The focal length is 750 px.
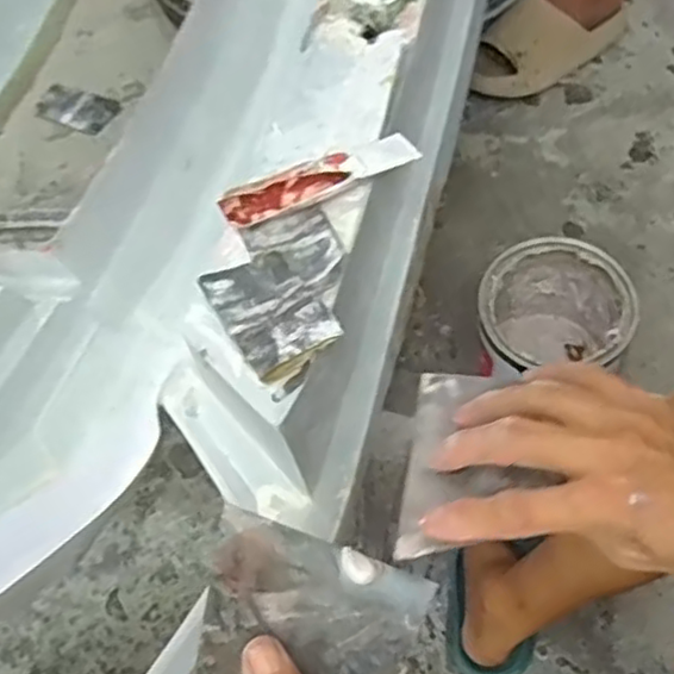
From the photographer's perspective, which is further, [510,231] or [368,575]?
[510,231]

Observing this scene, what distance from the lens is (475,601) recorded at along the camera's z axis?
71.4cm

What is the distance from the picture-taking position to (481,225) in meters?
1.026

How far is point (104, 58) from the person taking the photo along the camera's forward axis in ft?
4.156

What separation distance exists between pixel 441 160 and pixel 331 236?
0.763ft

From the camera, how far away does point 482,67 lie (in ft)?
3.677

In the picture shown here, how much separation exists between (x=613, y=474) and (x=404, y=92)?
0.540m

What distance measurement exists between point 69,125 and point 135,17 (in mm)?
213

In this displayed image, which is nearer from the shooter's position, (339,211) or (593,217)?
(339,211)

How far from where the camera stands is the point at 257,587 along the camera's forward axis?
0.328m

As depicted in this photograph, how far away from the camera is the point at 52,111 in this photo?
47.35 inches

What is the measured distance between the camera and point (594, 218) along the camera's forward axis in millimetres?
1039

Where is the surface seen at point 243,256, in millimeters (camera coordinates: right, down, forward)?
(-68, -59, 636)

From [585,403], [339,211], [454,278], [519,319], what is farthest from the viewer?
[454,278]

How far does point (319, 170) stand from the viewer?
643mm

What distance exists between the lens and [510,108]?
1.134 meters

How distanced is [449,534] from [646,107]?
0.979 metres

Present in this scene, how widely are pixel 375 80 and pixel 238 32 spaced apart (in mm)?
230

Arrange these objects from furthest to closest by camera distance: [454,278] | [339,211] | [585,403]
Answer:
[454,278]
[339,211]
[585,403]

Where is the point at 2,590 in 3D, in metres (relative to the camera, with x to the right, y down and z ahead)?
(-0.205, 0.161, 0.494)

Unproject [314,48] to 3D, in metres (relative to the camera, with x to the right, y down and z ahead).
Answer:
(-0.012, -0.268, 0.781)

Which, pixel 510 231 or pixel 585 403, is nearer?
pixel 585 403

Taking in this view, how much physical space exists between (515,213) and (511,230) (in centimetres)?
4.1
